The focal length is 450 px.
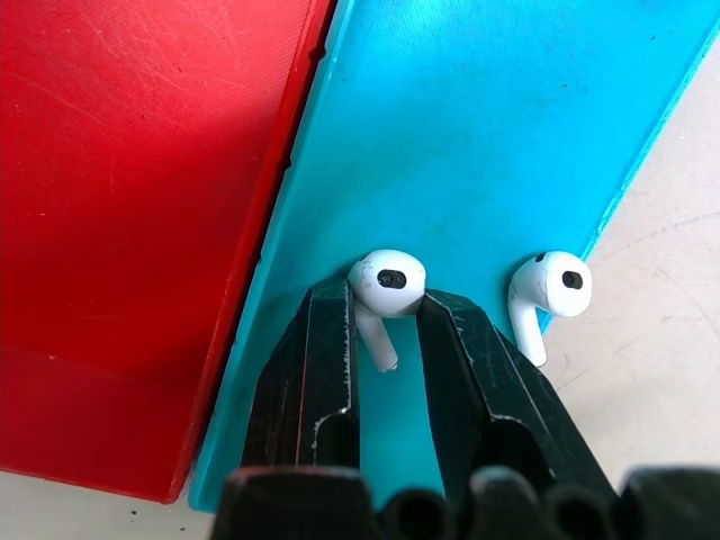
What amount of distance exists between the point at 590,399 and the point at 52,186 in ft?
0.505

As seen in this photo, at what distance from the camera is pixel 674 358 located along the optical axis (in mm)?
129

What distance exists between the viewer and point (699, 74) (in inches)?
4.22

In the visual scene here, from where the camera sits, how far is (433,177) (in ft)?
0.332

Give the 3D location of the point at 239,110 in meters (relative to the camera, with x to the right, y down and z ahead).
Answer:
(-0.026, -0.036, 0.100)

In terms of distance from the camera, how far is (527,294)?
0.106m

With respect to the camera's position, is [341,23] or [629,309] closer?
[341,23]

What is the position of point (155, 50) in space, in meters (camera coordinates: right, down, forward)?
(-0.042, -0.047, 0.094)

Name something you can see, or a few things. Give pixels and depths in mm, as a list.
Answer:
- cyan-and-red tray (474, 111): 98 mm

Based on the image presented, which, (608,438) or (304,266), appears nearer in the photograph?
(304,266)

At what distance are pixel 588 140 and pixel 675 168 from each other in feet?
0.100

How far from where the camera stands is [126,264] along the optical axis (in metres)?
0.107

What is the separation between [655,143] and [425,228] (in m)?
0.064

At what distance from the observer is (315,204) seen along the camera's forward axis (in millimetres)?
97

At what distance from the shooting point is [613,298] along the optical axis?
0.401 ft

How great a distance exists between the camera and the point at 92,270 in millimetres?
106

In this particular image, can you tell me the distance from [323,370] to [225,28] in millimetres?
76

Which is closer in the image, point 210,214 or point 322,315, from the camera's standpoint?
point 322,315
